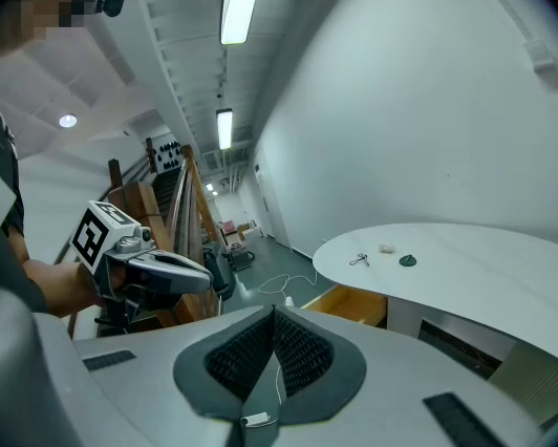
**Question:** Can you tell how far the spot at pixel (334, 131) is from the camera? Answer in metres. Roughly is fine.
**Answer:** 1.08 metres.

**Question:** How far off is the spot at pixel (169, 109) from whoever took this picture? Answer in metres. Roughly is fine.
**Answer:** 1.34 metres.

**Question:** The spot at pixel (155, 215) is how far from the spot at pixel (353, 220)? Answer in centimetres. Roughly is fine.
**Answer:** 130 centimetres.

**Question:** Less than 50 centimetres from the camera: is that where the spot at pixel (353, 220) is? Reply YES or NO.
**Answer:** NO.

